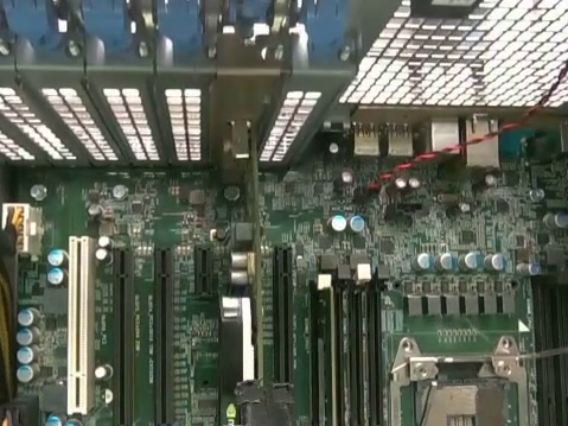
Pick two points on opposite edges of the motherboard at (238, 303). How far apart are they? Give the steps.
Actual span ≈ 27.5 cm
Edge pixels: (18, 300), (532, 307)
Span in the image = sqrt((532 - 18)^2 + (307 - 300)^2) = 514 px
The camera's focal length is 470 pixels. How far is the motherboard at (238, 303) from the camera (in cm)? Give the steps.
Depth = focal length * actual span / span in the image = 470 * 27.5 / 514 = 25.1 cm
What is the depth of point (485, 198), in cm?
25.7
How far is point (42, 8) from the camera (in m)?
0.124
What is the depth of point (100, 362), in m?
0.235
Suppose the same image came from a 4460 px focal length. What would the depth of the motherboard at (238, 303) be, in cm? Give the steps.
Depth = focal length * actual span / span in the image = 4460 * 27.5 / 514 = 238.6 cm
